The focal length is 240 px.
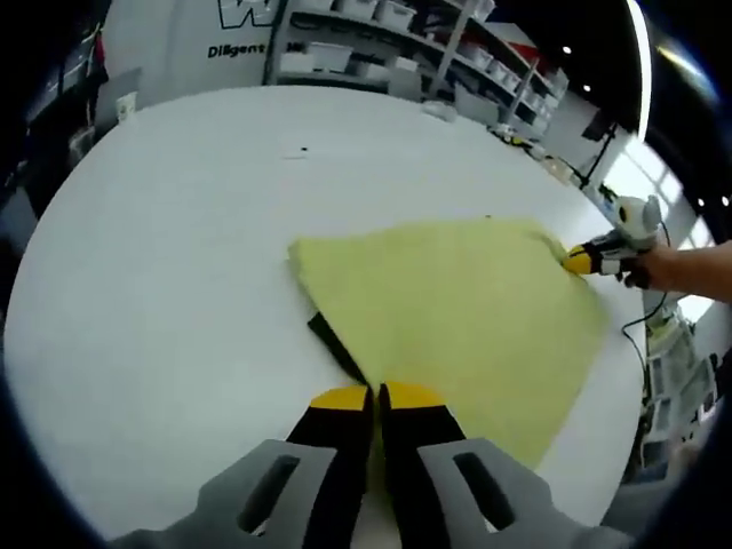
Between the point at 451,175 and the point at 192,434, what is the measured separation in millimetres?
418

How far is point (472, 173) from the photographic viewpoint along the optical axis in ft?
1.28

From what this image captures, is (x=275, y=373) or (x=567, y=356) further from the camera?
(x=567, y=356)

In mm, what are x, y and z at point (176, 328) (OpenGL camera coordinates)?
(-117, -33, -109)

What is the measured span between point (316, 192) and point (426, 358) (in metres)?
0.18

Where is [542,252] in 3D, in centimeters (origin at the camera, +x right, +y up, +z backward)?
(23.2, 2.9, -26.7)

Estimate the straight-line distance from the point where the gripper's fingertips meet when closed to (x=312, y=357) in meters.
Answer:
0.03

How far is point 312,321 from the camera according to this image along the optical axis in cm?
13.8

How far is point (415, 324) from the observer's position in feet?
0.48

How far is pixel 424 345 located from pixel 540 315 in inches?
5.54

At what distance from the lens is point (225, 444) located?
0.08 meters

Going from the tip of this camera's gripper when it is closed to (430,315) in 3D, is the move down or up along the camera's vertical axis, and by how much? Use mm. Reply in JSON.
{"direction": "up", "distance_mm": 23}

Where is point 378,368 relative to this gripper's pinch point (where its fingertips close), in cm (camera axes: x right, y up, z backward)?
(0.7, -0.1, 0.0)

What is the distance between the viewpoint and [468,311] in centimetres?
16.4

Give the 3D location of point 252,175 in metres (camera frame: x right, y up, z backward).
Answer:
(-0.124, 0.103, -0.218)

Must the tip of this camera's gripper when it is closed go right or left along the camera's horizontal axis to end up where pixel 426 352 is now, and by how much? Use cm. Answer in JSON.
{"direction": "right", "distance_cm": 3.5}

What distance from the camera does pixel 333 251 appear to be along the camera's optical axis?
168mm

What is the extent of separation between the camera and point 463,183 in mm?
340

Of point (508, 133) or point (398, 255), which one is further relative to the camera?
point (508, 133)

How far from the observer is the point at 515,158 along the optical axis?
2.331 ft

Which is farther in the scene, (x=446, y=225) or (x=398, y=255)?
(x=446, y=225)

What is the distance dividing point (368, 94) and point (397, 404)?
955 millimetres

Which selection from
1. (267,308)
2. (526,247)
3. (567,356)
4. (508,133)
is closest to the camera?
(267,308)

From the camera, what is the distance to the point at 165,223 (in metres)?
0.15

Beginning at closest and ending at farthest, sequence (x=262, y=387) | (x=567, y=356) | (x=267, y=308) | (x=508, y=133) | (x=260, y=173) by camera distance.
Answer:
(x=262, y=387)
(x=267, y=308)
(x=567, y=356)
(x=260, y=173)
(x=508, y=133)

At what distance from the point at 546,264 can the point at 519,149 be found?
3.756 feet

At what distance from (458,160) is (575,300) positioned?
329 mm
